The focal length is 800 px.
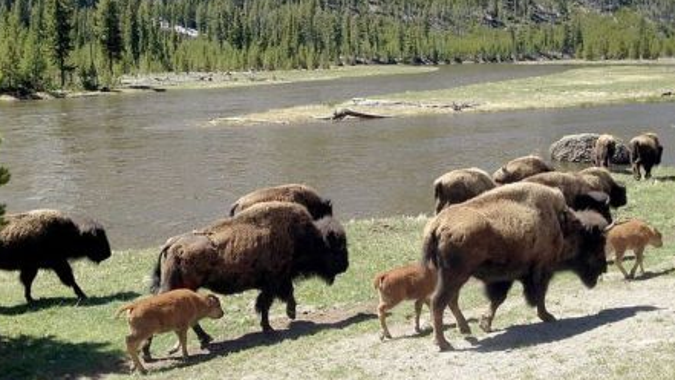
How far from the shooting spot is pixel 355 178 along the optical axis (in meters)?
41.7

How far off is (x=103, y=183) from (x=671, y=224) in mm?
28383

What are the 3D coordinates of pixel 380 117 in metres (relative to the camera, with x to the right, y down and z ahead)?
(3.75, -6.38, 70.34)

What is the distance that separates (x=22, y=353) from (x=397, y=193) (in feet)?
77.9

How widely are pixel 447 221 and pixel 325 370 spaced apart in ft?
10.2

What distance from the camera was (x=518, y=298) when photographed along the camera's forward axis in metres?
17.1

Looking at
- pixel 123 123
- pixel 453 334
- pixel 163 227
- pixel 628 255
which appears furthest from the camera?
pixel 123 123

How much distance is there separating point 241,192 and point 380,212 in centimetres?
786

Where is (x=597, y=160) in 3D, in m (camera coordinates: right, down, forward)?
(12.82, -1.48, 40.09)

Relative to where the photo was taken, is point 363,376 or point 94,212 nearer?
point 363,376

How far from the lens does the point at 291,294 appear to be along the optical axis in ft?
55.4

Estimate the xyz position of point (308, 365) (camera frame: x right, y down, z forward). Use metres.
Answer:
(-0.47, 2.81, 12.89)

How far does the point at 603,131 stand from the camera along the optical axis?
5633cm

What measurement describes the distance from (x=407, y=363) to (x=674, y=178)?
27150 millimetres

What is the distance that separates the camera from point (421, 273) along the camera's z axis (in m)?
14.6

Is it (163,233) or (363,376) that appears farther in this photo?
(163,233)

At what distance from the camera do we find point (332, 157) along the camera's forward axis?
4892cm

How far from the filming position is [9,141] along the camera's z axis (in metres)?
58.2

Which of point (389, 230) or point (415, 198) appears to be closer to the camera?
point (389, 230)

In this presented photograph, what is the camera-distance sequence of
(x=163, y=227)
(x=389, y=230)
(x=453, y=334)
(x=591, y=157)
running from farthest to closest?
(x=591, y=157) > (x=163, y=227) > (x=389, y=230) > (x=453, y=334)

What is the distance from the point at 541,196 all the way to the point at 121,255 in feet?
50.0

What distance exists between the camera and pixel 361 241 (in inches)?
982

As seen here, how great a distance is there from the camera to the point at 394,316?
1657 centimetres
